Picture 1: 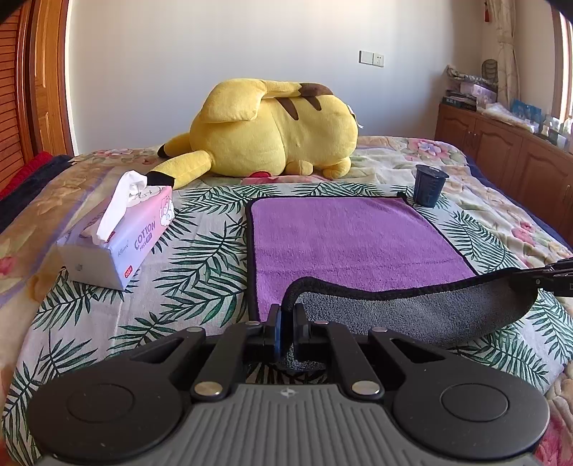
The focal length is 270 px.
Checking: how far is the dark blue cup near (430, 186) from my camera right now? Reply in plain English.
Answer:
From the viewpoint of this photo, the dark blue cup near (430, 186) is 42.2 centimetres away.
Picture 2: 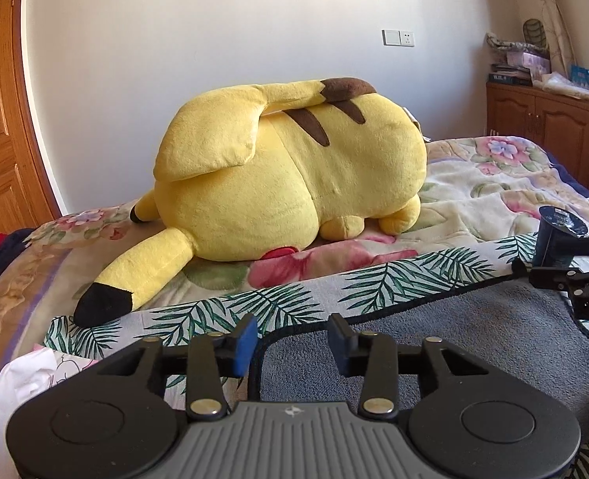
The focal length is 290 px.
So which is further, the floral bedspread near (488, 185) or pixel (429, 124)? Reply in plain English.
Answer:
When the floral bedspread near (488, 185) and pixel (429, 124) are compared by camera distance, the farther is pixel (429, 124).
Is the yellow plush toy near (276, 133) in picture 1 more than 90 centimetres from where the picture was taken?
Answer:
nope
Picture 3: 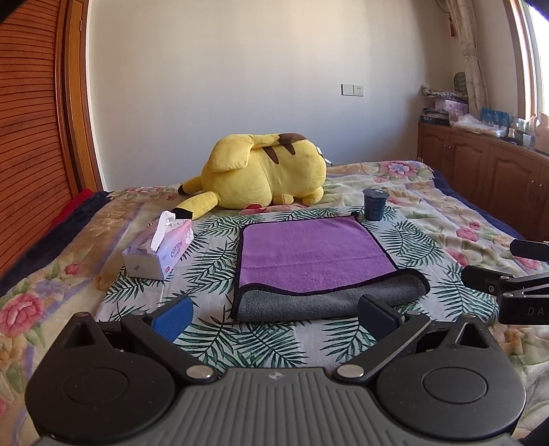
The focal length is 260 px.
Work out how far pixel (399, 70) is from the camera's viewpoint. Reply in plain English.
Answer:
The scene depth at pixel (399, 70) is 143.6 centimetres.
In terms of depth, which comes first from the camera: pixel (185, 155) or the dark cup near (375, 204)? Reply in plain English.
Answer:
Of the dark cup near (375, 204) and pixel (185, 155), the one nearer the lens is the dark cup near (375, 204).
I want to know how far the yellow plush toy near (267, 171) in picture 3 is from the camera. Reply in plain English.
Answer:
Seen from the camera, the yellow plush toy near (267, 171) in picture 3 lies at a depth of 72.8 centimetres.
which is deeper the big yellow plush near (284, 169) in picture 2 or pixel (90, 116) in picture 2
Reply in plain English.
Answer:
Measured from the camera, the farther of the big yellow plush near (284, 169) in picture 2 and pixel (90, 116) in picture 2 is pixel (90, 116) in picture 2.
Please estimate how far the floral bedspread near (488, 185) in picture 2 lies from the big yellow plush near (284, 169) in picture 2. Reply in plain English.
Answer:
From the floral bedspread near (488, 185) in picture 2 to the big yellow plush near (284, 169) in picture 2 it is 42.8 centimetres.
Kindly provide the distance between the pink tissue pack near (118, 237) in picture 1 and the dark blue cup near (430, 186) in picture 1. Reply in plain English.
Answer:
The distance from the pink tissue pack near (118, 237) in picture 1 to the dark blue cup near (430, 186) in picture 1 is 47.4 centimetres.
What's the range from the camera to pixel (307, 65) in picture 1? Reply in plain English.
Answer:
Seen from the camera, pixel (307, 65) in picture 1 lies at a depth of 126.1 centimetres.
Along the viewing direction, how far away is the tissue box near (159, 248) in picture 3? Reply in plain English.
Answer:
The tissue box near (159, 248) in picture 3 lies at roughly 41.2 centimetres from the camera.
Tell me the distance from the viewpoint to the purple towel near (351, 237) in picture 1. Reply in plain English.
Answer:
The scene depth at the purple towel near (351, 237) in picture 1 is 33.3 centimetres.
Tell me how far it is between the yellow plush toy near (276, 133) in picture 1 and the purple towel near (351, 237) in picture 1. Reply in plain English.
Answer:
In the real scene, the yellow plush toy near (276, 133) in picture 1 and the purple towel near (351, 237) in picture 1 are separated by 31.1 centimetres, point to point.
